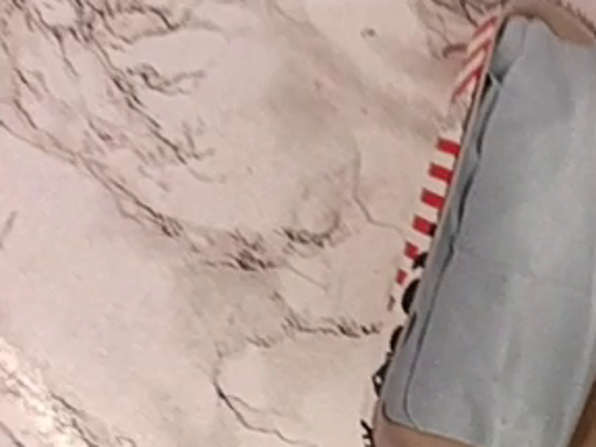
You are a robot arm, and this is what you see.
the spot at pixel (263, 379) range from camera: 9 inches.
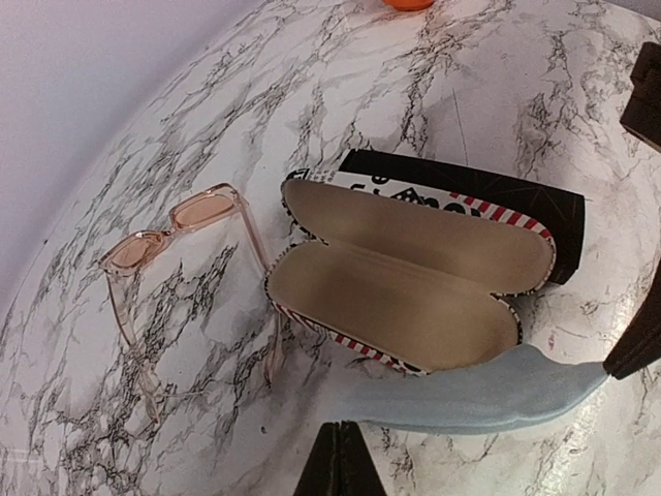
the spot at pixel (462, 66) range from camera: 12 inches.
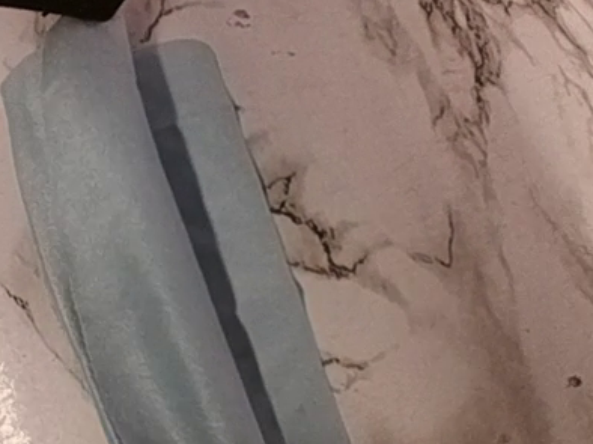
the spot at pixel (113, 89) range from camera: 5 inches.
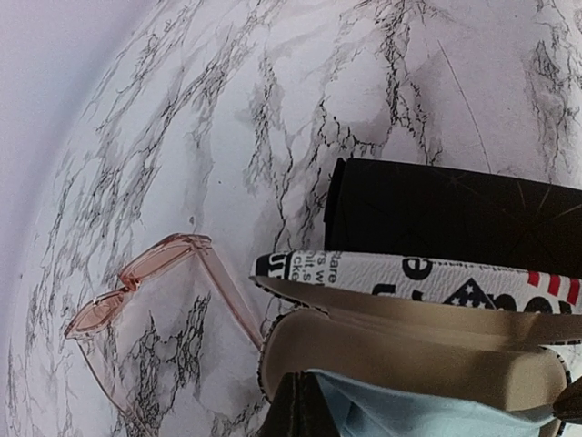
the spot at pixel (174, 52) range from camera: 11 inches.
